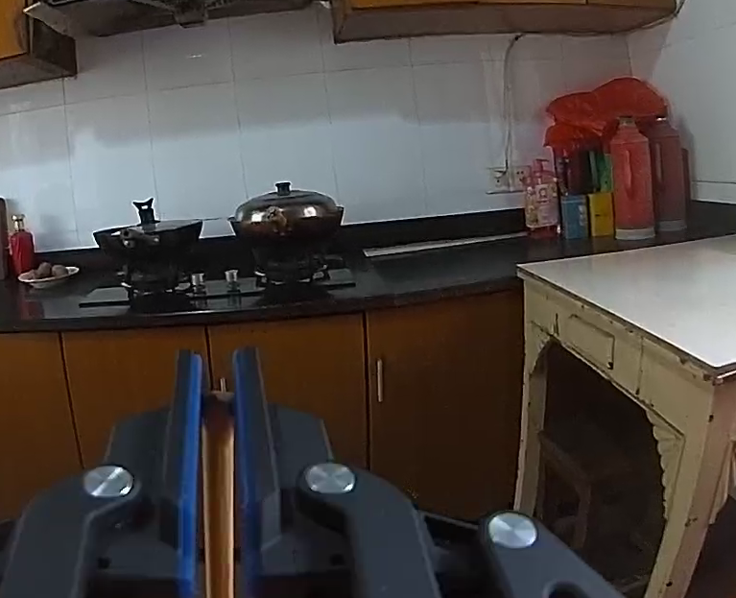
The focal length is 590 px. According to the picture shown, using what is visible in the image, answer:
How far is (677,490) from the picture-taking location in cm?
73.2

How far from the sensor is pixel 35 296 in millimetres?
1485

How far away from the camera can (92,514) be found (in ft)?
0.224

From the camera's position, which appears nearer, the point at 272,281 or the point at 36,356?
the point at 36,356

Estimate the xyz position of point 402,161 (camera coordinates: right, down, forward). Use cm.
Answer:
(12.0, -43.8, 188.3)

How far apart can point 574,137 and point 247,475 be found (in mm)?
1920

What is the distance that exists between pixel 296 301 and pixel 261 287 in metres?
0.161

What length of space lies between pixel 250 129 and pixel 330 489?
1839 mm

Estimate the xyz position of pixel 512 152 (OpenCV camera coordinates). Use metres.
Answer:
(0.508, -0.476, 1.929)

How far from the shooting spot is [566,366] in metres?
1.393

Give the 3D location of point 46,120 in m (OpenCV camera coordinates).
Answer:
(-1.055, -0.589, 1.685)

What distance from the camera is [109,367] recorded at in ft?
4.372

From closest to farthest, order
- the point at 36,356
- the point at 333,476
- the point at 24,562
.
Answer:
the point at 24,562 < the point at 333,476 < the point at 36,356

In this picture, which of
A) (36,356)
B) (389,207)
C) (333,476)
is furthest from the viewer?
(389,207)

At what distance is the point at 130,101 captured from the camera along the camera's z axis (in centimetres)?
171.7

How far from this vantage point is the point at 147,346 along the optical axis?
4.377 feet

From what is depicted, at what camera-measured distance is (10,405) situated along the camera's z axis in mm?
1320

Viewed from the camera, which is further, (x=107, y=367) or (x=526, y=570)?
(x=107, y=367)

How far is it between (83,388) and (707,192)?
6.252 ft

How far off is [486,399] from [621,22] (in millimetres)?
1300

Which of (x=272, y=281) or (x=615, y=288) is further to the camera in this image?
(x=272, y=281)

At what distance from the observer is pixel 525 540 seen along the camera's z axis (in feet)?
0.246

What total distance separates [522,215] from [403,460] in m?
0.930
